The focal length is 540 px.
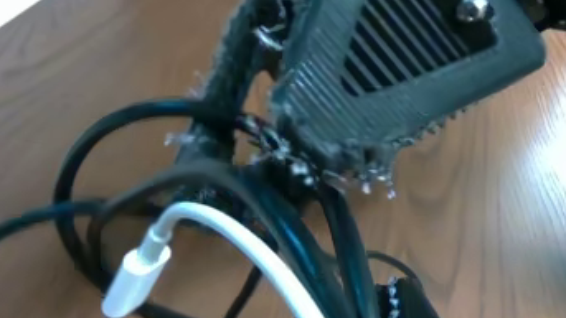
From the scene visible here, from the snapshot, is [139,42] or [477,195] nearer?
[477,195]

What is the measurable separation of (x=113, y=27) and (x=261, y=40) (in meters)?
0.655

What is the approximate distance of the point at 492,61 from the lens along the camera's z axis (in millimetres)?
118

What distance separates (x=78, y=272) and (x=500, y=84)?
15.97 inches

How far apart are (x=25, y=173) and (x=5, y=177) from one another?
0.051 feet

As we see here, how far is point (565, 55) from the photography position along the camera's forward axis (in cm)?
78.7

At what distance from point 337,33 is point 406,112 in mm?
21

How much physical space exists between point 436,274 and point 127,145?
0.326 m

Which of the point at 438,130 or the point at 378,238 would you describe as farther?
the point at 438,130

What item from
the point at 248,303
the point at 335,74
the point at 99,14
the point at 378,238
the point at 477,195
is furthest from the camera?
the point at 99,14

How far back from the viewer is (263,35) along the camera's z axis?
0.475 feet

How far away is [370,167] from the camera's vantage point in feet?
0.328

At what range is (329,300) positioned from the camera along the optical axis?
82 millimetres

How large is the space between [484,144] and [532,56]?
1.667 feet

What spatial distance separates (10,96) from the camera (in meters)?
0.618

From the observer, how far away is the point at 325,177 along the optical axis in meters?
0.100

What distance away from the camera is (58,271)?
0.452 meters

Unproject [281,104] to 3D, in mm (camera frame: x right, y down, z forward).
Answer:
(0, -10, 94)

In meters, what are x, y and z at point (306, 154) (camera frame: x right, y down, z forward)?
(0.004, -0.001, 0.096)

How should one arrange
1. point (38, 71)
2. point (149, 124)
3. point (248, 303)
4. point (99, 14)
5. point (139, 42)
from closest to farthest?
point (248, 303) < point (149, 124) < point (38, 71) < point (139, 42) < point (99, 14)

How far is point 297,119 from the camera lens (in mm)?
94

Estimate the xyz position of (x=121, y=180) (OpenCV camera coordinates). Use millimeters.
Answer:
(-146, 18, 527)

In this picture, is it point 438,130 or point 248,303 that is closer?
point 248,303
